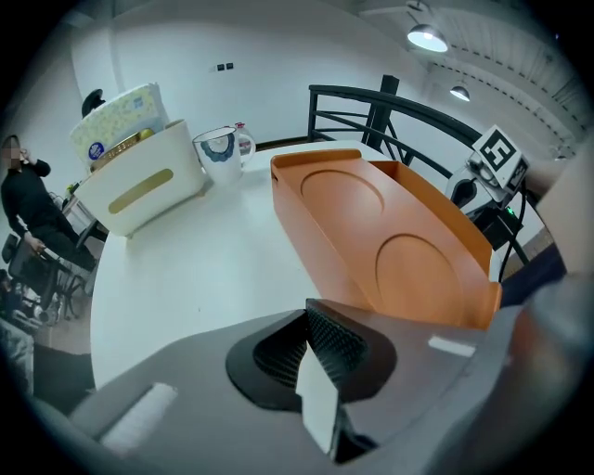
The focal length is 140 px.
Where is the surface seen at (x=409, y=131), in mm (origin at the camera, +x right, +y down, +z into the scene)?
(1366, -1302, 1222)

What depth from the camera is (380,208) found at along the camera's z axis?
111 mm

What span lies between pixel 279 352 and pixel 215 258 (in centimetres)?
13.8

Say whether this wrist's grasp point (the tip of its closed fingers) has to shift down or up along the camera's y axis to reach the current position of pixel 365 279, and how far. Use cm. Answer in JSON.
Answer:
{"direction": "up", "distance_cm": 2.5}

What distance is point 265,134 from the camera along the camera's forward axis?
2104mm

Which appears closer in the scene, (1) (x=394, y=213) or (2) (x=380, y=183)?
(1) (x=394, y=213)

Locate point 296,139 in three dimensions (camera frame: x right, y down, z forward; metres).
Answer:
(-0.057, -1.857, 2.386)

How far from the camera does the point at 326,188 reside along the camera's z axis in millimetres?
127

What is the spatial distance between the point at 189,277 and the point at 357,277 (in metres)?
0.182

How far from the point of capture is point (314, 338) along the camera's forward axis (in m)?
0.088

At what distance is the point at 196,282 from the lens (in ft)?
0.457

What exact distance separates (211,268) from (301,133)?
2.933 meters

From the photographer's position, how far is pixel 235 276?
0.485 feet

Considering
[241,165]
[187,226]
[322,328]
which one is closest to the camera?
[322,328]

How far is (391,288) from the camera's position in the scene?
2.93 inches

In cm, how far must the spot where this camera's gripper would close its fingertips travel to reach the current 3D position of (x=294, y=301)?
3.1

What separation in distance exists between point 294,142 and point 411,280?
116.48 inches

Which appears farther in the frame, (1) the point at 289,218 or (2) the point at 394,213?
(1) the point at 289,218

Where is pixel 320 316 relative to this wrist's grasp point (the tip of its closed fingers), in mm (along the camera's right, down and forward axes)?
(5, -2, -29)

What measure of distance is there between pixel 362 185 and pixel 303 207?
69 mm

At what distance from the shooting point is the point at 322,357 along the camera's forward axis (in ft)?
0.261

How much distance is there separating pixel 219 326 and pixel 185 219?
0.179 meters

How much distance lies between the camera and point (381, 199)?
0.387ft

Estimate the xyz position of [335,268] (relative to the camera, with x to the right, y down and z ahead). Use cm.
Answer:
(2.8, 2.6, 10.7)

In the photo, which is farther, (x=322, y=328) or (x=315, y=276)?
(x=315, y=276)

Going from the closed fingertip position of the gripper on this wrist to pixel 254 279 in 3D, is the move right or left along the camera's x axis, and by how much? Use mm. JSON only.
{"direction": "left", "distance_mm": 57}

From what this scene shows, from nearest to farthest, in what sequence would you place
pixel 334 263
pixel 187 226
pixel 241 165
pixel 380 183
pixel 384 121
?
pixel 334 263 → pixel 380 183 → pixel 187 226 → pixel 241 165 → pixel 384 121
